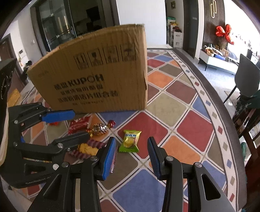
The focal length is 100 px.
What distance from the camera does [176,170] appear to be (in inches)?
2.37

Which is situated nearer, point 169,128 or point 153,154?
point 153,154

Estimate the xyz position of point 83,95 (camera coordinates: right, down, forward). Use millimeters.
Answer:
(-85, -30, 163)

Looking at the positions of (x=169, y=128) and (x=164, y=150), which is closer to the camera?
(x=164, y=150)

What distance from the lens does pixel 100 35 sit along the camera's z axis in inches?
3.35

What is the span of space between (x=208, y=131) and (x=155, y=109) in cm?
12.1

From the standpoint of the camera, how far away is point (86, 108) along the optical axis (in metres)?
0.19

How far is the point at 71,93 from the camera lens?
158 millimetres

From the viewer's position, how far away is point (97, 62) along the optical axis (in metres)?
0.11

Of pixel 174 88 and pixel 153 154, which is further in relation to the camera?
pixel 174 88

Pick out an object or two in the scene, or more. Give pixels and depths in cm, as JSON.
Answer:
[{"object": "green pack", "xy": [130, 141], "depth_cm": 14.7}, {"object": "box", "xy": [100, 73], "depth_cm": 12.8}]

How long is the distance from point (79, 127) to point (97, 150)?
0.06 m

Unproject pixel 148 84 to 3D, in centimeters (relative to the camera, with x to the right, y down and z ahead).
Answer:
(4.4, -7.2, 25.2)

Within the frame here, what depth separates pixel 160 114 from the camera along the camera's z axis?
19.1cm

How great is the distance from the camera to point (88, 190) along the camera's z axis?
4.3 cm

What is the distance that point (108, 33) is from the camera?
0.08 m

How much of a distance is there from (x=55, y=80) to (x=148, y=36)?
136.1cm

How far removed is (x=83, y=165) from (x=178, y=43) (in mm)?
3729
